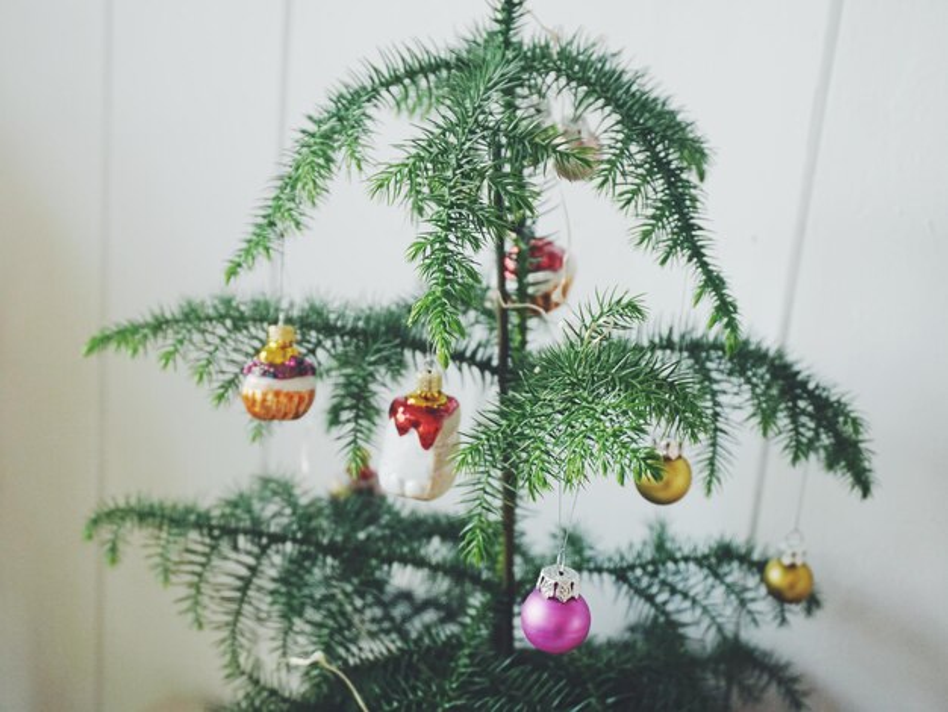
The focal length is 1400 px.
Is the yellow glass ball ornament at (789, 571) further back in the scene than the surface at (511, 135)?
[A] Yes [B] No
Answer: A
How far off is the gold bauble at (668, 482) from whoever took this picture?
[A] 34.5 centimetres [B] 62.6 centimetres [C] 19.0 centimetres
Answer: B
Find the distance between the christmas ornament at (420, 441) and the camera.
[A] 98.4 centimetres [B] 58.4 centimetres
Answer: B
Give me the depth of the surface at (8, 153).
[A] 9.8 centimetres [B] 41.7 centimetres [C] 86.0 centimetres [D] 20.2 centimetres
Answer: C
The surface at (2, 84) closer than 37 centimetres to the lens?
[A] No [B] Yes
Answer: A
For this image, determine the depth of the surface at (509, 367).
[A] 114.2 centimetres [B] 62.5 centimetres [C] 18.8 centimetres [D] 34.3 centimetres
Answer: B
